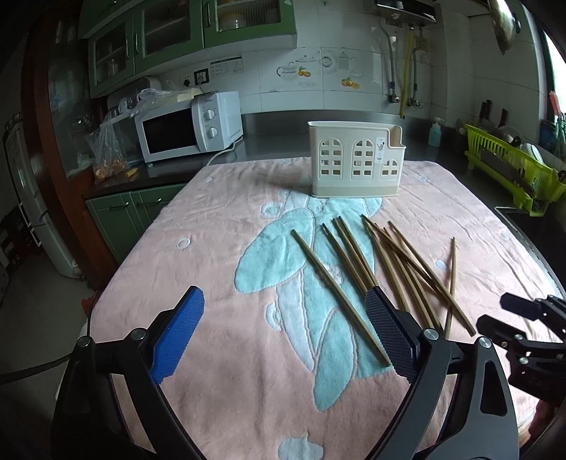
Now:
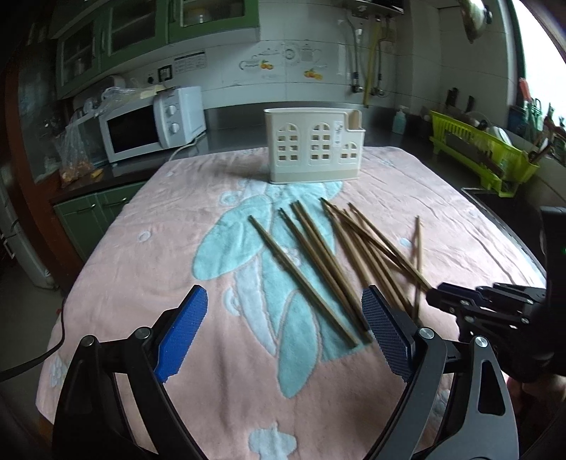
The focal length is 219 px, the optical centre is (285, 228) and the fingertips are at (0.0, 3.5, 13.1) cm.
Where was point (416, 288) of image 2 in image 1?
[448, 311]
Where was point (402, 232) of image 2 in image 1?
[438, 254]
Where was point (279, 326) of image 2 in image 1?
[319, 343]
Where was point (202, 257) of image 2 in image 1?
[244, 269]
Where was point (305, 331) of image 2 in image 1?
[343, 349]
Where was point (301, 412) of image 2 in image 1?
[331, 424]
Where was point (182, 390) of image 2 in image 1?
[218, 399]
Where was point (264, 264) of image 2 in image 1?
[306, 280]
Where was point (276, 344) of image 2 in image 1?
[314, 360]
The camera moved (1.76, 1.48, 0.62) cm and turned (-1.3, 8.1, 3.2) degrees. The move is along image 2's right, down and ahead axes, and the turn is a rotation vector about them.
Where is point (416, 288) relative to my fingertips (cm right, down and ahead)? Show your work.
Match in image 1: (448, 311)
Lens distortion: too large to triangulate
Depth by eye ~ 21.4 cm
Right of the camera ~ 15.3 cm
Down from the camera ~ 6.9 cm
Offset = (right, down, depth) - fingertips = (15.3, 6.9, 21.4) - (0.0, 3.5, 13.1) = (15.3, 3.4, 8.3) cm
Between the fingers? no
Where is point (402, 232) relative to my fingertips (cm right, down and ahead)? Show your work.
Match in image 1: (438, 254)
Lens distortion: too large to triangulate
Depth by eye ~ 30.0 cm
Right of the camera ~ 18.0 cm
Down from the camera ~ 0.5 cm
Offset = (right, down, depth) - fingertips = (18.0, 0.5, 30.0) - (0.0, 3.5, 13.1) = (18.0, -3.0, 16.9) cm
Between the fingers? no
